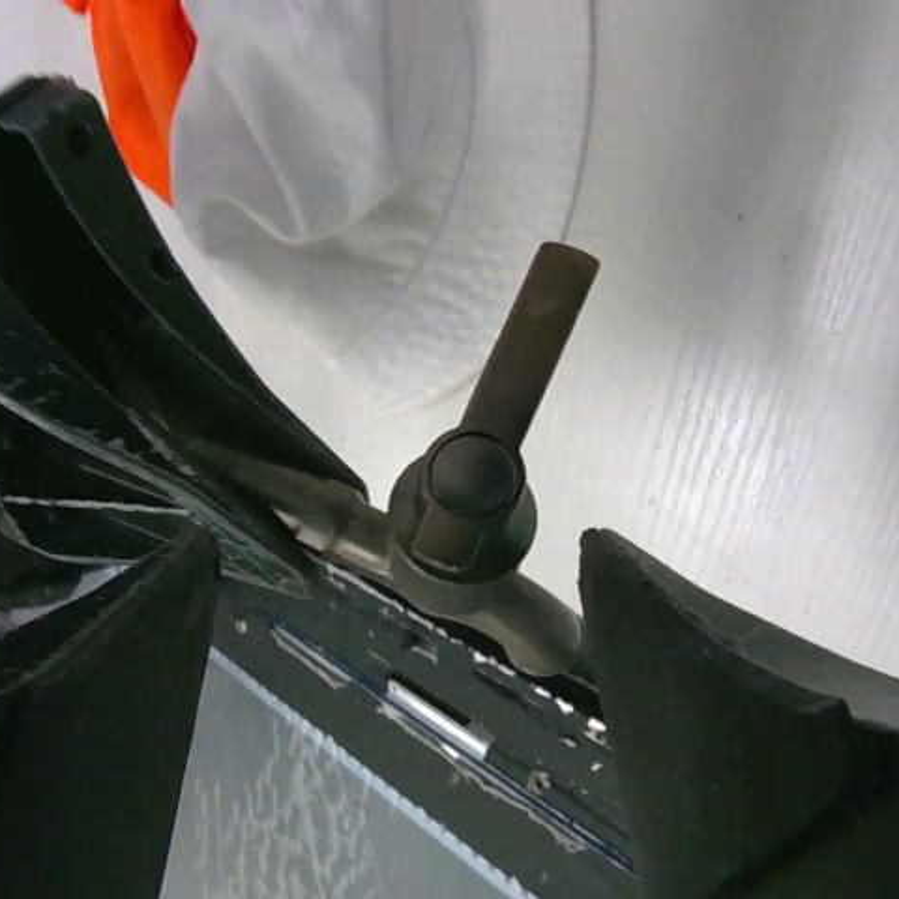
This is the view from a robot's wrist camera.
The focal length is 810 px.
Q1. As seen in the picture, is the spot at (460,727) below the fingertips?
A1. yes

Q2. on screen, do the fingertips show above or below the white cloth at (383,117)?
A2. below

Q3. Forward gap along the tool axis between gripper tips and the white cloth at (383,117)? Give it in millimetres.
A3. 212 mm

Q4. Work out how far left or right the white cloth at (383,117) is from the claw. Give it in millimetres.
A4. 7 mm left

